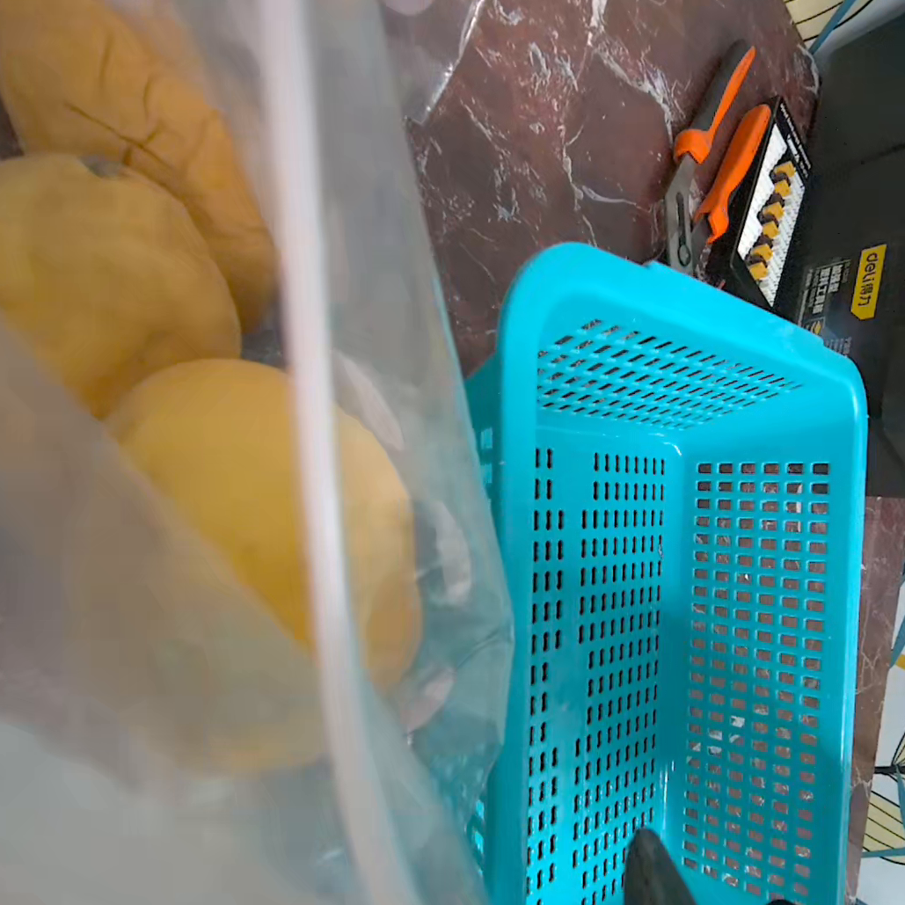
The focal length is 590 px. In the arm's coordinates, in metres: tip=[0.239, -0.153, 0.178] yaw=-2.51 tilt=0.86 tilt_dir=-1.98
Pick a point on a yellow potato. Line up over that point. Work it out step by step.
Yellow potato: at (80, 246)
Where the gripper would land: (213, 645)
Offset right in the picture: about -0.040 m
Offset up in the picture: about 0.106 m
Picture right, in the arm's axes = (cos(yaw), sin(yaw)) = (cos(-2.51), sin(-2.51)) = (-0.807, -0.590)
Picture up, in the arm's axes = (-sin(yaw), cos(yaw)) = (0.590, -0.807)
Move = offset right * picture right + offset up * picture up = -0.040 * (-0.807, -0.590) + 0.106 * (0.590, -0.807) = (0.095, -0.062) m
Goal = tip + move = (0.239, -0.153) + (0.095, -0.062) = (0.334, -0.215) m
Length of the move = sqrt(0.095^2 + (-0.062)^2) = 0.113 m
Lined up before moving (within 0.02 m)? 0.113 >= 0.02, so no
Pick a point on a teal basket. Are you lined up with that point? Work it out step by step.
Teal basket: at (737, 547)
Where the gripper would land: (213, 645)
Offset right in the picture: about 0.282 m
Offset up in the picture: about 0.013 m
Picture right, in the arm's axes = (cos(yaw), sin(yaw)) = (cos(-2.51), sin(-2.51)) = (-0.807, -0.590)
Picture up, in the arm's axes = (-sin(yaw), cos(yaw)) = (0.590, -0.807)
Move = offset right * picture right + offset up * picture up = 0.282 * (-0.807, -0.590) + 0.013 * (0.590, -0.807) = (-0.220, -0.177) m
Goal = tip + move = (0.239, -0.153) + (-0.220, -0.177) = (0.019, -0.330) m
Length of the move = sqrt((-0.220)^2 + (-0.177)^2) = 0.282 m
Lined up (within 0.02 m)? 0.282 >= 0.02, so no
